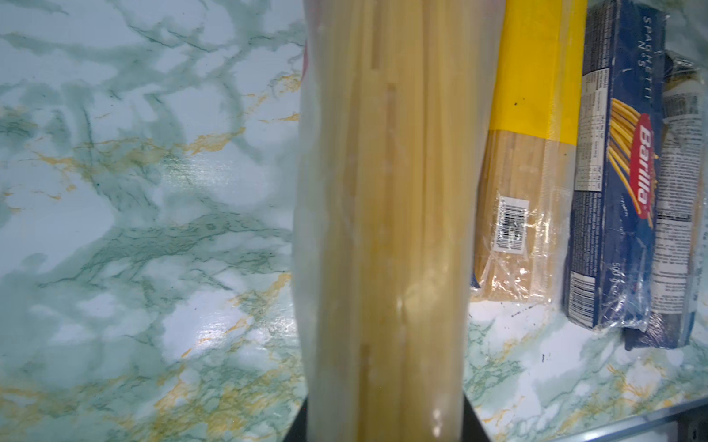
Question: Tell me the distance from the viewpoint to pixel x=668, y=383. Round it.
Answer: 13 inches.

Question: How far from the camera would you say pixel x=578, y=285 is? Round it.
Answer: 10 inches.

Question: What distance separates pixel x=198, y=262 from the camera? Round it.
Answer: 8 inches.

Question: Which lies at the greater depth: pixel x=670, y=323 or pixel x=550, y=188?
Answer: Pixel x=670, y=323.

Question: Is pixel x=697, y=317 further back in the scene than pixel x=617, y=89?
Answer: Yes.

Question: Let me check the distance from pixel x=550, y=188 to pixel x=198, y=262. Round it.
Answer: 10 inches.

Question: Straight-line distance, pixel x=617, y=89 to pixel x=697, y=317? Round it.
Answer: 12 inches.

